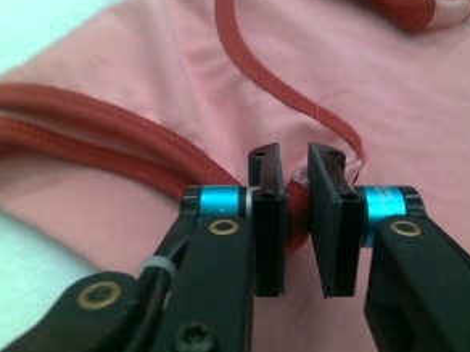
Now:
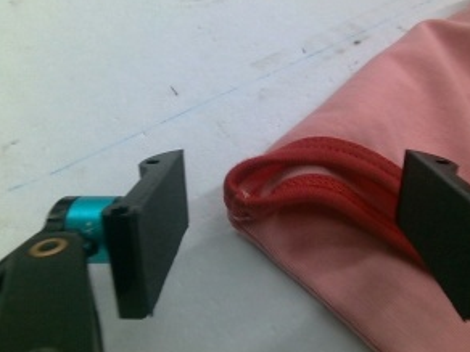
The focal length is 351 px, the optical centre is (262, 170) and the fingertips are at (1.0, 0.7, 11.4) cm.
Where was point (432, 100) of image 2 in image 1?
[139, 37]
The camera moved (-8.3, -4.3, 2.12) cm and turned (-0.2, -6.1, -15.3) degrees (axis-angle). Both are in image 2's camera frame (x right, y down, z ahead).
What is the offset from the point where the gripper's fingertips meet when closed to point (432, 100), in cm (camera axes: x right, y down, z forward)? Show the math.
Match in image 1: (139, 37)
Lens distortion: small
With the camera's turn undone = (139, 37) rotated by (0.2, 6.1, 15.3) degrees = (217, 17)
Disparity in x = 217 - 432 = -215 px
Pixels from centre = 217 - 262 = -45 px
Depth = (focal length * move right - pixels from centre * move ahead) / disparity = (351 * (-8.3) - (-45) * 2.12) / (-215) = (-2913.3 - (-95.4)) / (-215) = -2817.9 / (-215) = 13.1 cm
Right of the camera = (x - centre x) * depth / focal length = (432 - 262) * 13.1 / 351 = 6.3 cm
Down from the camera = (y - centre y) * depth / focal length = (100 - 170) * 13.1 / 351 = -2.6 cm
Offset = (right, down, depth) - fingertips = (6.3, -2.6, 13.1) - (1.0, 0.7, 11.4) = (5.3, -3.3, 1.7) cm
Would the fingertips close on that exact spot? no
